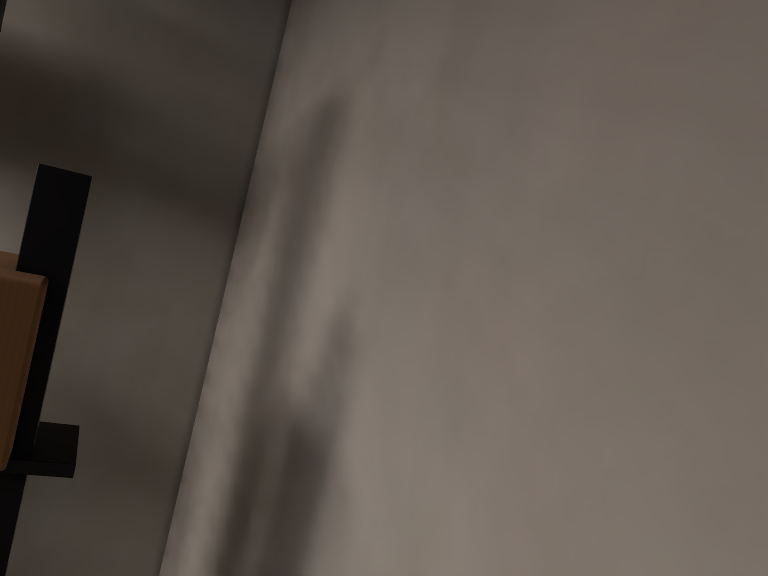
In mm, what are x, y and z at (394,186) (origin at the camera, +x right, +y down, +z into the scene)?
(20, -196, 1287)

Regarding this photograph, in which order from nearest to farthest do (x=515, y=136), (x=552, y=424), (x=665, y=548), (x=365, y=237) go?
(x=665, y=548) < (x=552, y=424) < (x=515, y=136) < (x=365, y=237)

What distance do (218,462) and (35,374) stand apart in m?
1.115

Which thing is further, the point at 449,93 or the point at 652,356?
the point at 449,93

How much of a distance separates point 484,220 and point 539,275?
170mm

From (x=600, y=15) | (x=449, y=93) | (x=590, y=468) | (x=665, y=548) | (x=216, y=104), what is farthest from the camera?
(x=216, y=104)

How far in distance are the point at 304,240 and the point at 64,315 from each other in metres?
1.143

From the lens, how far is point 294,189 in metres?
1.952

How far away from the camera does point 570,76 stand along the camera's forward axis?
846mm

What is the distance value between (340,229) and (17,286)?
70.1cm

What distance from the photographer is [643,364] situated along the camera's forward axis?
647 millimetres

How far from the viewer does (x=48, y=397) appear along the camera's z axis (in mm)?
2401

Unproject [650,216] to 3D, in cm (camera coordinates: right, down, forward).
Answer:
(27.0, -7.2, 67.7)

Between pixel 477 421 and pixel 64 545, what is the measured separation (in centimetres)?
222.6

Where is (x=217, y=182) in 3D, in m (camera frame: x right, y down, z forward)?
(-0.629, -0.398, 2.522)

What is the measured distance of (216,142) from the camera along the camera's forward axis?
250.0cm

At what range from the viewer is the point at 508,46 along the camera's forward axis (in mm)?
1001

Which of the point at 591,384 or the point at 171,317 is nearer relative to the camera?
the point at 591,384

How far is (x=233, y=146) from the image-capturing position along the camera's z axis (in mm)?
2526

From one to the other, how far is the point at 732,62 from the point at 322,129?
1306 millimetres

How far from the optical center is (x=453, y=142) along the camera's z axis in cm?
110.1

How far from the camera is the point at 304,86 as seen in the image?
2.089m
